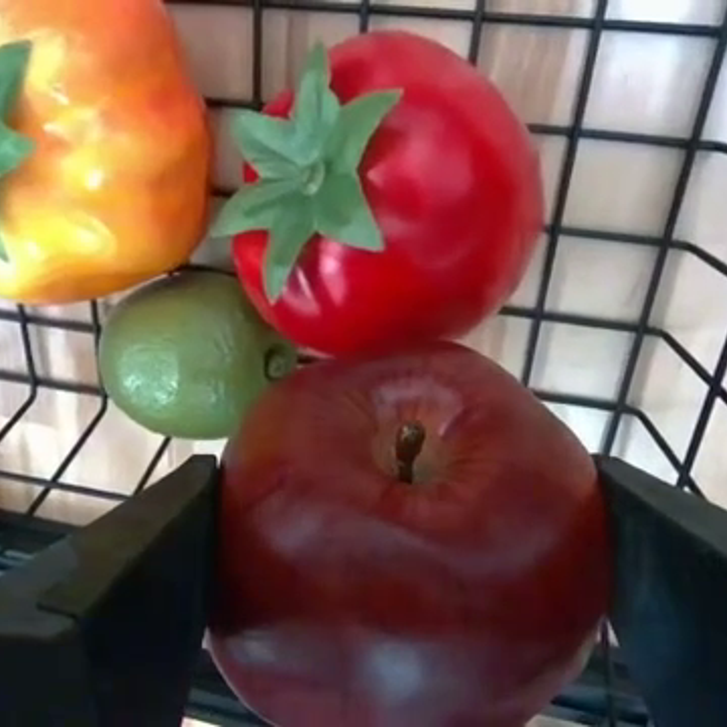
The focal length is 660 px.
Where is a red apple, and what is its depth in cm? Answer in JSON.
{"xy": [417, 566], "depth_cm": 8.1}
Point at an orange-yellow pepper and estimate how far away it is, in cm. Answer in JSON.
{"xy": [71, 132], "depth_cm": 13.1}
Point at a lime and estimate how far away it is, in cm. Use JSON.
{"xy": [192, 354], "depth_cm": 16.7}
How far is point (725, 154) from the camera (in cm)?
16.2
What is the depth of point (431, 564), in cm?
8.1
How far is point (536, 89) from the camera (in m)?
0.164
